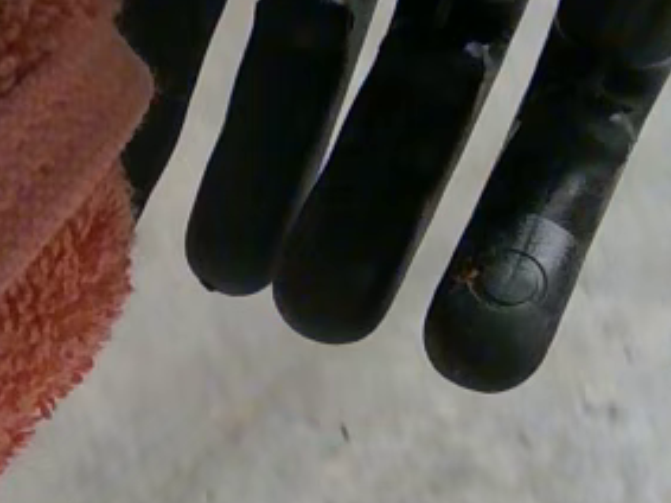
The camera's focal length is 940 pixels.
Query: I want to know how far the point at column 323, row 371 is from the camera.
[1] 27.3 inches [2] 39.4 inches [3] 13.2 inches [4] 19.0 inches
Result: 1
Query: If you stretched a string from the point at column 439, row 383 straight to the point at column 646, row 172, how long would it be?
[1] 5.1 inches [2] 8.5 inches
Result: 2
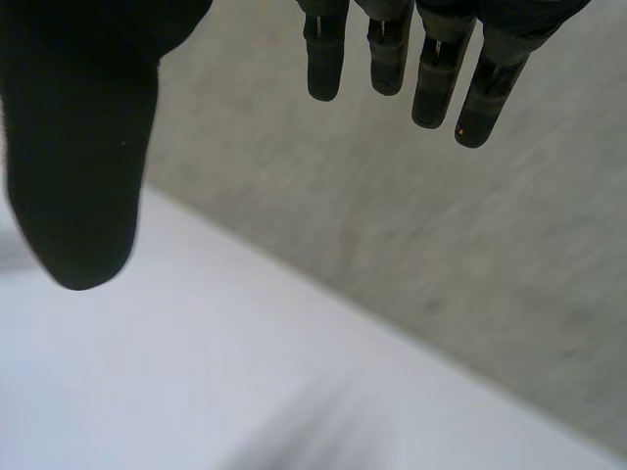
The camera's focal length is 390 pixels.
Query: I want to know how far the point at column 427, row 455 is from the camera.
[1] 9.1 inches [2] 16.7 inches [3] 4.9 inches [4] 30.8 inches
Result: 2
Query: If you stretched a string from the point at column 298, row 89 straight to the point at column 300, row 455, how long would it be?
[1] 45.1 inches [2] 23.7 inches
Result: 2
